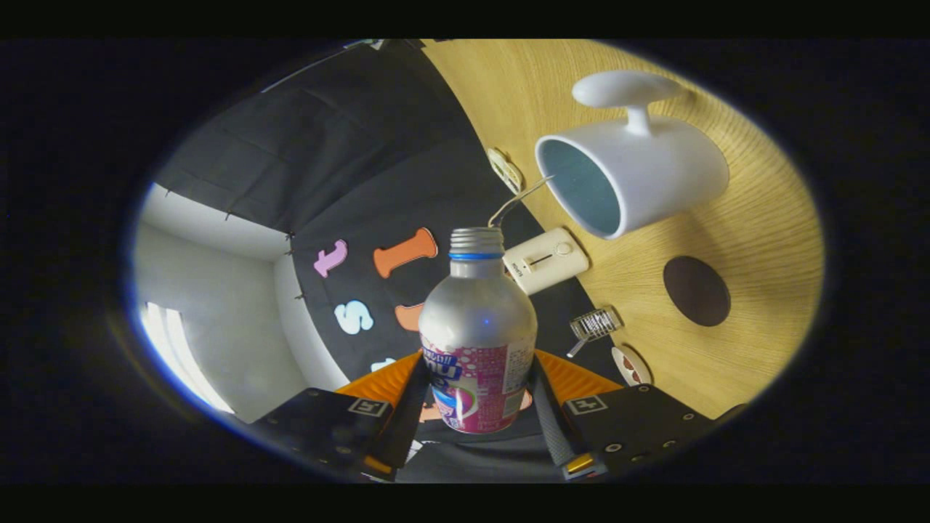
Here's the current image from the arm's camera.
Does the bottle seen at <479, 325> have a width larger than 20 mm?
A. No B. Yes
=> B.
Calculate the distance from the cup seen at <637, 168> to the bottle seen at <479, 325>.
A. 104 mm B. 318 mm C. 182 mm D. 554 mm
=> A.
